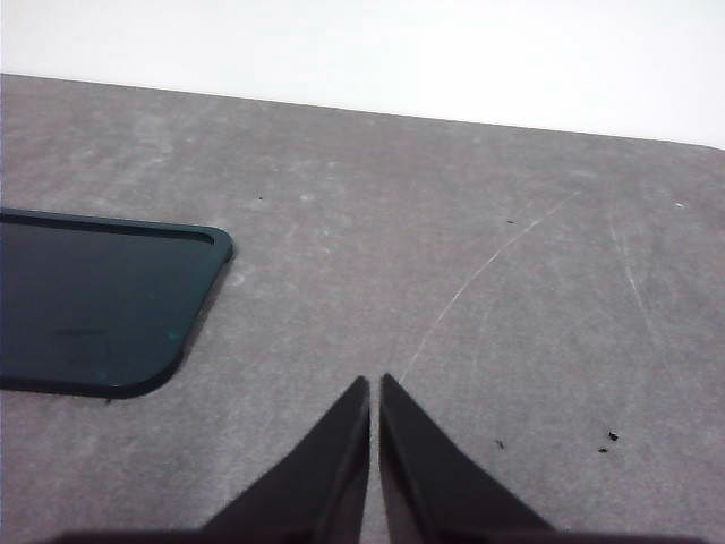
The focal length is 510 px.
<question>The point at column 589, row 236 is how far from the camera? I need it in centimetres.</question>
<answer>45.5cm.</answer>
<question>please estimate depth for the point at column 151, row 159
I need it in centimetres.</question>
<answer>49.8cm.</answer>
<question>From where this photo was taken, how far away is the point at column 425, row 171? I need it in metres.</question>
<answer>0.542m.</answer>
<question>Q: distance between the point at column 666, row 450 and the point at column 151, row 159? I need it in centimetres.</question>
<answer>47.9cm.</answer>
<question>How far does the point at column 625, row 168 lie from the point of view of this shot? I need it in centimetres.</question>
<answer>61.0cm.</answer>
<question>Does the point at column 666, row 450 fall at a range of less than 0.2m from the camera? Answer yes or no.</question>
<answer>No.</answer>
